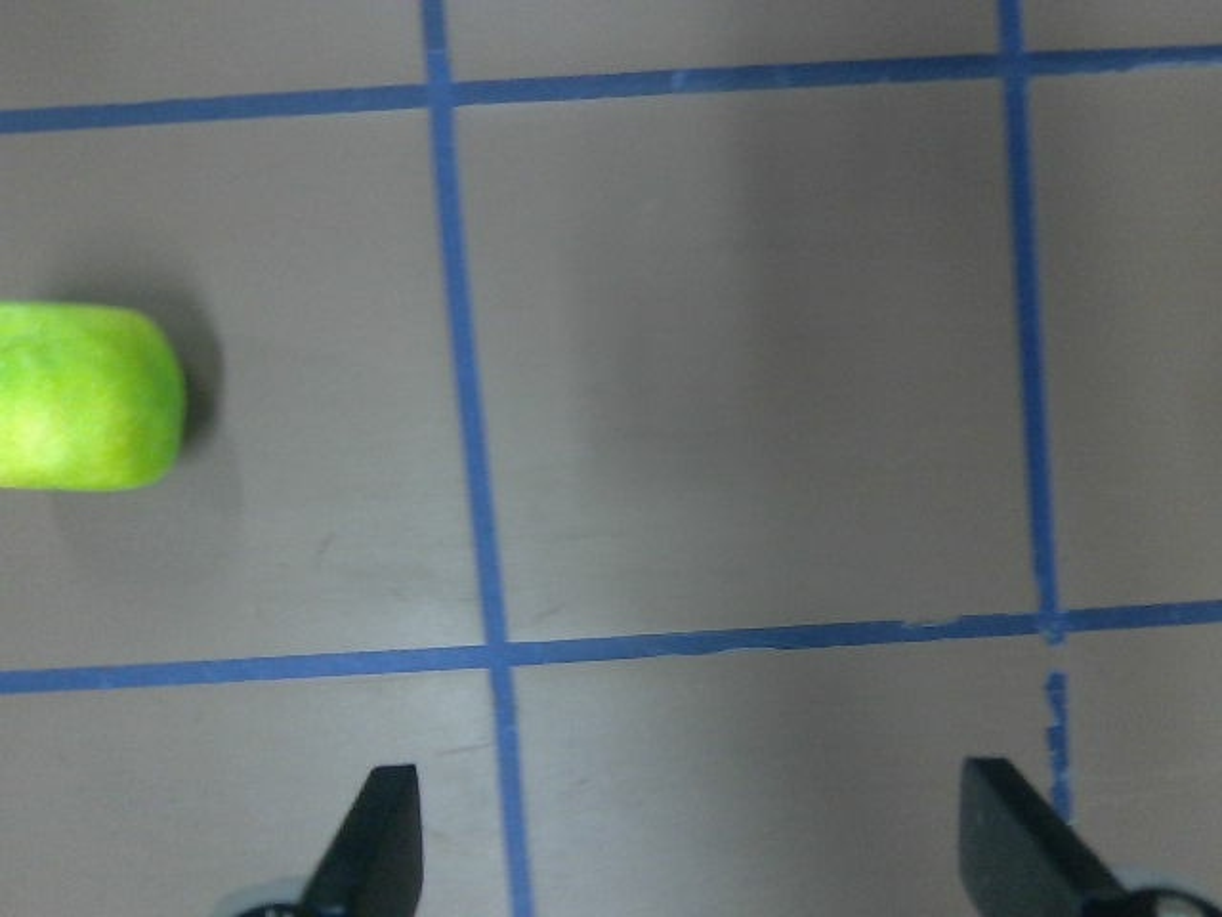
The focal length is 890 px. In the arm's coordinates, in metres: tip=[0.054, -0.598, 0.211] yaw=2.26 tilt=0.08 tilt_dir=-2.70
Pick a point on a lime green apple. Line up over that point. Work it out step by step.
Lime green apple: at (90, 373)
Going straight down, the gripper lands at: (640, 582)
Offset right in the picture ≈ -0.198 m
Offset up in the picture ≈ 0.088 m
Picture right, in the arm's axes = (cos(yaw), sin(yaw)) = (cos(2.26), sin(2.26)) = (-0.636, 0.772)
Picture up, in the arm's axes = (-sin(yaw), cos(yaw)) = (-0.772, -0.636)
Move = offset right * picture right + offset up * picture up = -0.198 * (-0.636, 0.772) + 0.088 * (-0.772, -0.636) = (0.058, -0.209) m
New position = tip + move = (0.054, -0.598) + (0.058, -0.209) = (0.112, -0.807) m
Length of the move = sqrt(0.058^2 + (-0.209)^2) = 0.217 m
Lined up before the move (within 0.02 m)? 0.217 >= 0.02, so no
